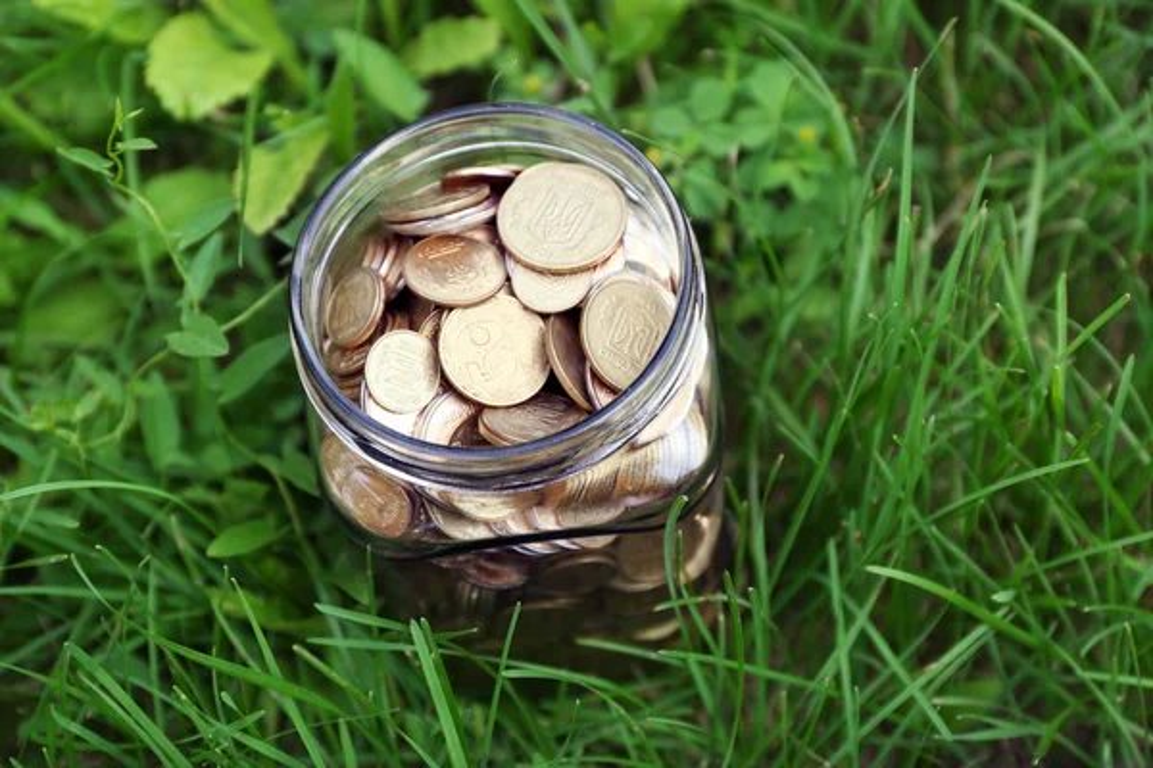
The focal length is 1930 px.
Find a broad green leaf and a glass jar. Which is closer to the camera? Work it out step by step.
Broad green leaf: pixel (200, 68), depth ≈ 45.7 cm
Glass jar: pixel (548, 469), depth ≈ 33.6 cm
Comparison: 33.6 < 45.7
Answer: glass jar
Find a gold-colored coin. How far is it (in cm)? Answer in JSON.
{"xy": [562, 217], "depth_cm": 36.2}
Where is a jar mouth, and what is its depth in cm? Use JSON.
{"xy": [504, 456], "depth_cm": 32.7}
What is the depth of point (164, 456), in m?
0.420
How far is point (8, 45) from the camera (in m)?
0.469
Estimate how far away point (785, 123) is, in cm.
45.3
